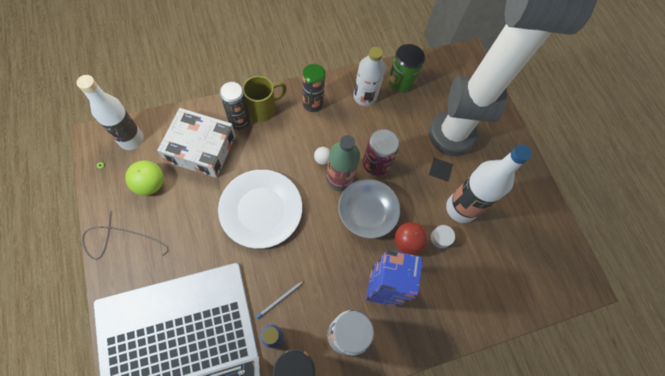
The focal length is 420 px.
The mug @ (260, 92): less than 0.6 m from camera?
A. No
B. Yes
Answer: A
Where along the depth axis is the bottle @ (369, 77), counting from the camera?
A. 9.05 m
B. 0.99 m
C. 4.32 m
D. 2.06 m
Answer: B
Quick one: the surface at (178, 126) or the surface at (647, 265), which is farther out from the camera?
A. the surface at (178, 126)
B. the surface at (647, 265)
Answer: B
